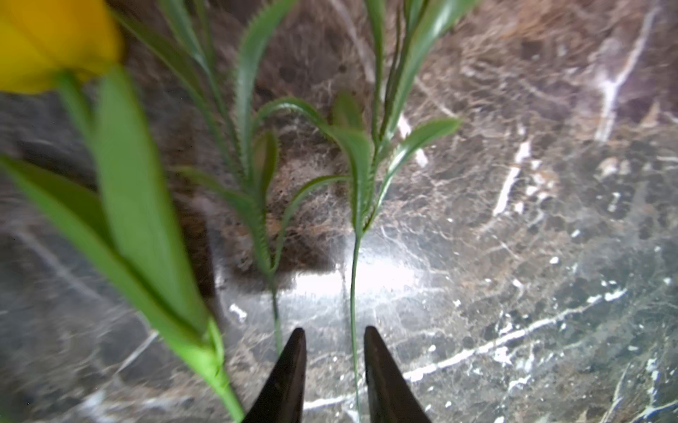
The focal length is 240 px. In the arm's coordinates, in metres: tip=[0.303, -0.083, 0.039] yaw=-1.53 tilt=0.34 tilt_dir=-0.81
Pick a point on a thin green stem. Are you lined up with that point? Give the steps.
Thin green stem: pixel (352, 293)
Going straight down, the gripper lands at: (320, 300)
Gap right in the picture ≈ 0.017 m
Gap up in the picture ≈ 0.001 m
Picture right, in the arm's axes = (cos(yaw), sin(yaw)) = (cos(-1.53), sin(-1.53)) = (0.041, -0.999)
Picture up, in the arm's axes = (-sin(yaw), cos(yaw)) = (0.999, 0.041)
Move = gap right × picture right + gap up × picture up = 0.017 × (0.041, -0.999) + 0.001 × (0.999, 0.041) = (0.002, -0.017) m
Goal = tip + move = (0.303, -0.083) + (0.002, -0.017) = (0.305, -0.100) m
Length of the move = √(0.002² + (-0.017)²) = 0.017 m
Lined up (within 0.02 m)? 0.017 < 0.02, so yes
